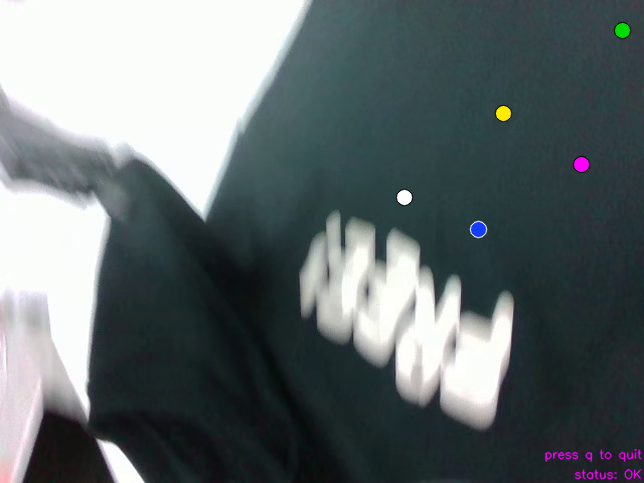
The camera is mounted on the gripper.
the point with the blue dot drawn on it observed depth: 33 cm
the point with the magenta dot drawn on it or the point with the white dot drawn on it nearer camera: The point with the magenta dot drawn on it
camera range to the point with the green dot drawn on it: 31 cm
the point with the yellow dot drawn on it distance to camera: 34 cm
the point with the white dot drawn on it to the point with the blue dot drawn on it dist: 6 cm
